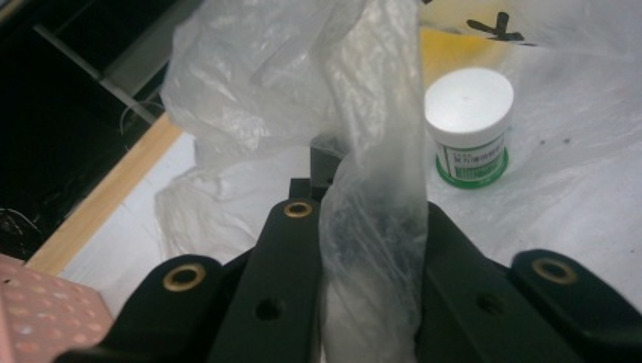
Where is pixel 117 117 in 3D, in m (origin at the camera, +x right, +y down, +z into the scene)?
(-0.904, -0.288, 1.444)

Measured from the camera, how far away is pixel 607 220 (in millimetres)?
153

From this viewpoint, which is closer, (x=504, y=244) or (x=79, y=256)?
(x=504, y=244)

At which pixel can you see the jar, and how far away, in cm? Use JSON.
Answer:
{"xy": [468, 126], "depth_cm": 14.6}

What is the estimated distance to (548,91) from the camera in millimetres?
197

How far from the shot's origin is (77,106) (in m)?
1.340

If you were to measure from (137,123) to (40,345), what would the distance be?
1.542 m

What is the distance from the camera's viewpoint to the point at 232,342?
4.8 centimetres

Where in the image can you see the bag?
(303, 74)

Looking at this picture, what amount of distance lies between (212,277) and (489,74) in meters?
0.152

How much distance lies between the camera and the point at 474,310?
54 millimetres

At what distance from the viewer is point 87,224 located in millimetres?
350

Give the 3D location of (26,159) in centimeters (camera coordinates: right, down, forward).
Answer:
(-126.9, -9.8, 140.2)

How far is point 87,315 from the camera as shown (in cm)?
22.5

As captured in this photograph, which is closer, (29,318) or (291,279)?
(291,279)

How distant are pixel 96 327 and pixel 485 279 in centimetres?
25.4

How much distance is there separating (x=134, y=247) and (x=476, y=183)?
0.268m

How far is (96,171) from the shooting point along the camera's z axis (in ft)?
5.220

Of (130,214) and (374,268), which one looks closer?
(374,268)
